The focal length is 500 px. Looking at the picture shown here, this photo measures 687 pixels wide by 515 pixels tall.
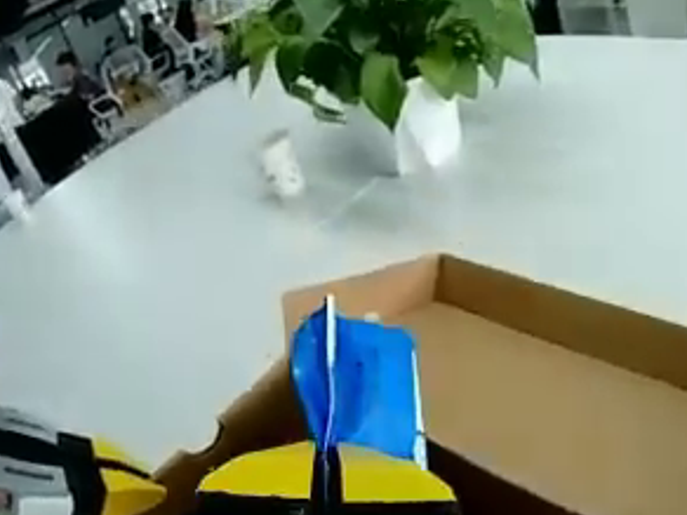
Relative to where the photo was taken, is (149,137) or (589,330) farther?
(149,137)

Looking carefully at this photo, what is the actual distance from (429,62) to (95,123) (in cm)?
250.0

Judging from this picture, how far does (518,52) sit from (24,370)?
0.735 m

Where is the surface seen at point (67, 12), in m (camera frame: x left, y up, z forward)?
(3.387, 2.924, 4.853)

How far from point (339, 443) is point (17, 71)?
252.87 inches

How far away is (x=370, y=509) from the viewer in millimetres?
85

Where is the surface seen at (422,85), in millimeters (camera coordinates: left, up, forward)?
(-95, 202, 560)

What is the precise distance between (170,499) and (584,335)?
290mm

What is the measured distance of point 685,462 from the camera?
21.0 cm

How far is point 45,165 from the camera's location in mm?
2188

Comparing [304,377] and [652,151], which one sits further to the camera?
[652,151]

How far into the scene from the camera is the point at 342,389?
0.122m

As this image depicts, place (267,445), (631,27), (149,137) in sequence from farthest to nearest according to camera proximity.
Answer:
(631,27) → (149,137) → (267,445)

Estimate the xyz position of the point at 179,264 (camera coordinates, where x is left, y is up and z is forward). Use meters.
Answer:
(0.221, -0.012, 0.652)

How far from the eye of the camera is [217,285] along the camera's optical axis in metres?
0.577

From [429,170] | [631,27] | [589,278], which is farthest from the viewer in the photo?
[631,27]

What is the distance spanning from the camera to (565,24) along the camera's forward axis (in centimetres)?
326.9

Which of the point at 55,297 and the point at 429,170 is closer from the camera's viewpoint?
the point at 429,170

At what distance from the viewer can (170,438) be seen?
0.401 meters

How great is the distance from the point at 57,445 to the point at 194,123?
46.18 inches

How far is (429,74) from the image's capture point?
47.7 cm

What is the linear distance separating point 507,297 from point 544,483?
17.4cm

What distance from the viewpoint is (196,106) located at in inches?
56.85
